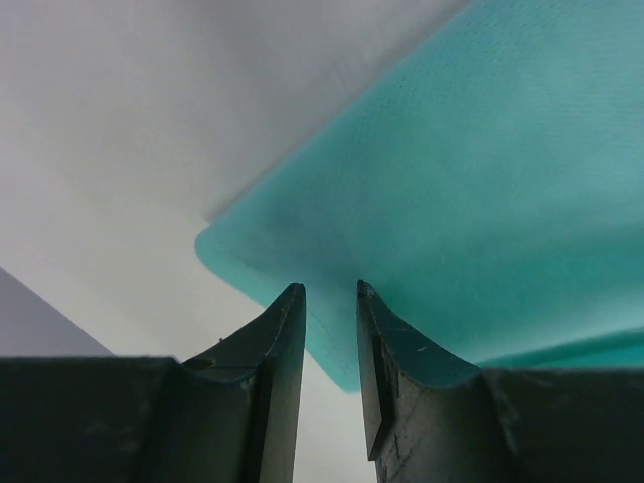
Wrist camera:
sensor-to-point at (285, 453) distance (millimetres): 95
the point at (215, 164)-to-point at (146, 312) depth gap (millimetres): 94
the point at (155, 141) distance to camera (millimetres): 145
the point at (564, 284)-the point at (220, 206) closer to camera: point at (564, 284)
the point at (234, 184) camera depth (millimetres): 146
